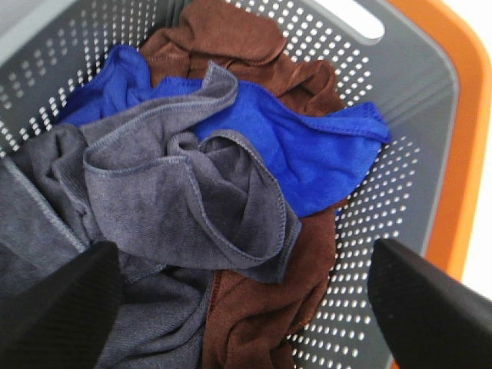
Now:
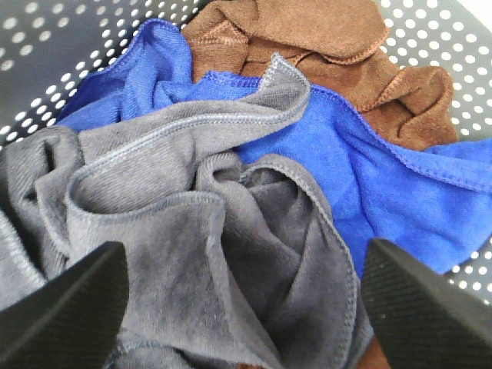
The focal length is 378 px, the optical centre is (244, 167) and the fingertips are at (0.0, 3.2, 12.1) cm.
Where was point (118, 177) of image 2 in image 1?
[114, 151]
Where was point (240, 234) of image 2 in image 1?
[204, 181]
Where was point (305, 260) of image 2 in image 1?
[250, 195]
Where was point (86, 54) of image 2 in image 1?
[74, 73]
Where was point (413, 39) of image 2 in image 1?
[303, 43]
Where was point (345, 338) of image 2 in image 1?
[281, 234]
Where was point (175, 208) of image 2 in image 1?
[157, 168]
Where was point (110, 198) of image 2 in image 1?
[111, 166]
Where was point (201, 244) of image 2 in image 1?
[178, 193]
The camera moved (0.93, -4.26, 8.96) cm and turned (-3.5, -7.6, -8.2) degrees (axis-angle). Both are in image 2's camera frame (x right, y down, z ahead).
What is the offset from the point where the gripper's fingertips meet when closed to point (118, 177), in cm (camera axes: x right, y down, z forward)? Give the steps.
In image 1: (114, 151)
Lens distortion: small
Without the rotation = (114, 151) rotated by (3.5, 7.6, 8.2) degrees = (172, 114)
Disparity in y = 114 − 177 = -63 px
Pixels from centre = 114 − 167 = -53 px
Depth = (focal length × move down − pixels from centre × move ahead) / disparity = (378 × (-4.26) − (-53) × 8.96) / (-63) = (-1610.28 − (-474.88)) / (-63) = -1135.4 / (-63) = 18.0 cm
Right of the camera = (x − centre x) × depth / focal length = (118 − 244) × 18.0 / 378 = -6.0 cm
Down from the camera = (y − centre y) × depth / focal length = (177 − 167) × 18.0 / 378 = 0.5 cm
Offset = (right, down, depth) − fingertips = (-6.0, 0.5, 18.0) − (0.0, 3.2, 12.1) = (-6.0, -2.7, 5.9) cm
Would closing now pinch that exact spot? no
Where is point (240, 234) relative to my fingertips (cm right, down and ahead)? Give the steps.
In image 1: (204, 181)
Lens distortion: small
Without the rotation = (204, 181) rotated by (3.5, 7.6, 8.2) degrees = (254, 156)
Disparity in y = 156 − 234 = -78 px
Pixels from centre = 156 − 167 = -11 px
Depth = (focal length × move down − pixels from centre × move ahead) / disparity = (378 × (-4.26) − (-11) × 8.96) / (-78) = (-1610.28 − (-98.56)) / (-78) = -1511.72 / (-78) = 19.4 cm
Right of the camera = (x − centre x) × depth / focal length = (240 − 244) × 19.4 / 378 = -0.2 cm
Down from the camera = (y − centre y) × depth / focal length = (234 − 167) × 19.4 / 378 = 3.4 cm
Offset = (right, down, depth) − fingertips = (-0.2, 3.4, 19.4) − (0.0, 3.2, 12.1) = (-0.2, 0.2, 7.3) cm
Would closing now pinch that exact spot? no
